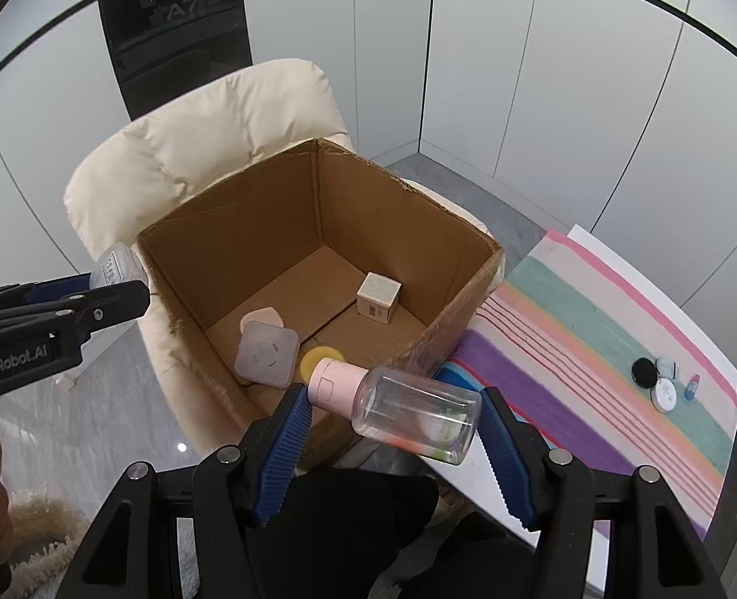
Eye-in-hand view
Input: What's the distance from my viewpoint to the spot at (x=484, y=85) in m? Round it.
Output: 0.99 metres
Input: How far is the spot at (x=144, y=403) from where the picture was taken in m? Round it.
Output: 0.82 metres
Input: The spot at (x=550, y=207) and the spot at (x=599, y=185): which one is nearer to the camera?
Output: The spot at (x=599, y=185)
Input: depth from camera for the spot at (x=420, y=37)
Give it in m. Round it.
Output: 0.99 metres
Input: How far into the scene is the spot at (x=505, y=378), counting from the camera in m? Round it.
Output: 0.39 metres
